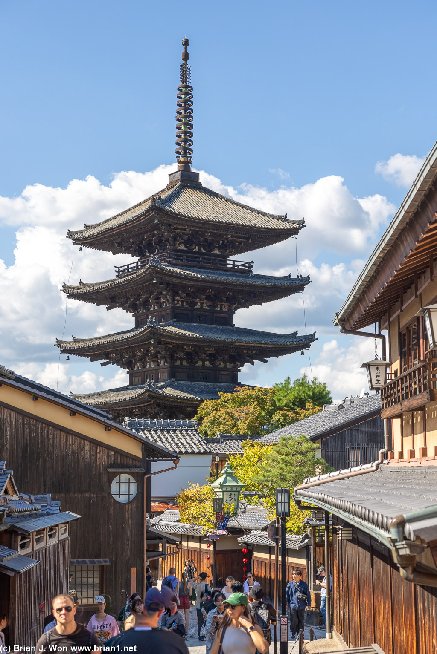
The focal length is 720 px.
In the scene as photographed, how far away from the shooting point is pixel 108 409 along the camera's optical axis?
41.6 metres

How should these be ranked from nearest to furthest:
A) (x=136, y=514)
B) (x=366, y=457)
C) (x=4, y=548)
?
(x=4, y=548) → (x=136, y=514) → (x=366, y=457)

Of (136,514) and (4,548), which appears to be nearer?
(4,548)

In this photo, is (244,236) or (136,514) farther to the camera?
(244,236)

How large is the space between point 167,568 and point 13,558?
752 inches

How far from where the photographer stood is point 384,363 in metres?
12.9

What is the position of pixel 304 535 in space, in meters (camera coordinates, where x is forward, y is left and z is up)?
(22.78, -2.73, -6.59)

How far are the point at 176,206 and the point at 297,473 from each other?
21785 mm

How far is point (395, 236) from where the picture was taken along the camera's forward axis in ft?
25.5

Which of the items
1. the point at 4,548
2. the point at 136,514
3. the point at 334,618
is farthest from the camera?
the point at 136,514

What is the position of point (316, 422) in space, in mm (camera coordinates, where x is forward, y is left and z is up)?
(34750, -4695, -4582)

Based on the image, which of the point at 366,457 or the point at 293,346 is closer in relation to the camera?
the point at 366,457

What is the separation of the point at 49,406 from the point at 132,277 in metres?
21.2

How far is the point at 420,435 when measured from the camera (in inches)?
432

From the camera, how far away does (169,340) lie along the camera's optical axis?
38.5m

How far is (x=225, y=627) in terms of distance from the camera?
698 cm

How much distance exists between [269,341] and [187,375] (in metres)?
5.12

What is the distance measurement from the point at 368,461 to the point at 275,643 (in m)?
19.5

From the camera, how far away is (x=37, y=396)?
765 inches

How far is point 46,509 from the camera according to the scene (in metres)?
14.7

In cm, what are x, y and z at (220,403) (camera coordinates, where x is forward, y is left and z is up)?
(3691, -12, -391)

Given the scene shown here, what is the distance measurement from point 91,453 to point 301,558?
25.9 ft

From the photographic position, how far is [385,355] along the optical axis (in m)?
13.6
